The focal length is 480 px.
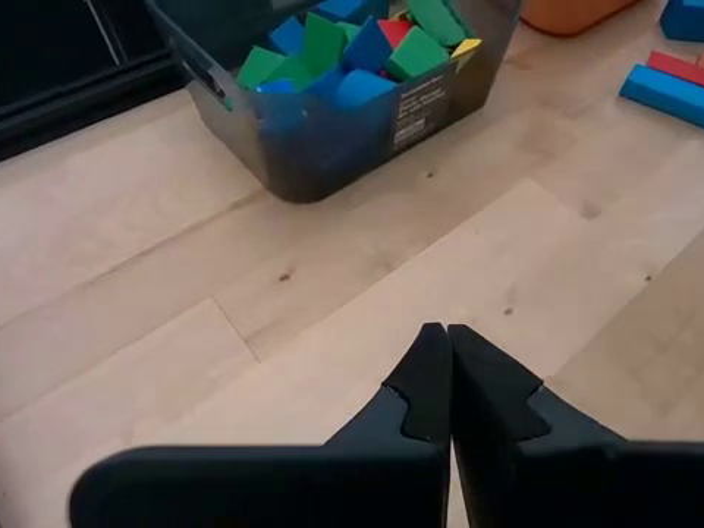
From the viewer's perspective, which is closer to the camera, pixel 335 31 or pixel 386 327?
pixel 386 327

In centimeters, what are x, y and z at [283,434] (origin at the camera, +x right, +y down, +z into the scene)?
(-3.0, 7.5, 21.2)

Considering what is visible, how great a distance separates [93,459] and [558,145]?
1.024 feet

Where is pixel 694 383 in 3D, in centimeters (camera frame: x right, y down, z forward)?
(16.7, 5.8, 21.6)

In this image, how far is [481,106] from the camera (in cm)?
32.8

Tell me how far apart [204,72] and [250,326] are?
0.135 m

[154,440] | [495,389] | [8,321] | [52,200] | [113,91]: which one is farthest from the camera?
[113,91]

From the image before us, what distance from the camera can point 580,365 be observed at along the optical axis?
22.3cm

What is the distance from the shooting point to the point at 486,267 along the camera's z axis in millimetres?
256

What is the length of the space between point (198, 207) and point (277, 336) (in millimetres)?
98

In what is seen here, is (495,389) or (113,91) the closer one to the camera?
(495,389)

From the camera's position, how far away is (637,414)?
0.209m

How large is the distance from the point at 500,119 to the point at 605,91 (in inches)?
3.60

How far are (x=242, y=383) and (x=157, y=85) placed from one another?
228 millimetres

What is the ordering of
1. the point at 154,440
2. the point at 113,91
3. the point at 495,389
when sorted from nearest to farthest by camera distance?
the point at 495,389 < the point at 154,440 < the point at 113,91

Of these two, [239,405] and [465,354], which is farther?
[239,405]

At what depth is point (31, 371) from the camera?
232 mm

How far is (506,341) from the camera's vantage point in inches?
9.12

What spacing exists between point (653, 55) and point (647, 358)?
257 mm

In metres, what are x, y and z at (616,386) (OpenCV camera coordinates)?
(0.127, 0.059, 0.217)

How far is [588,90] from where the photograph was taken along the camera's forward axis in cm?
34.0

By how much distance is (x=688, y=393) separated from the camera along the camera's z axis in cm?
21.3

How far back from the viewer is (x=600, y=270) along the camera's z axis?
0.253 meters
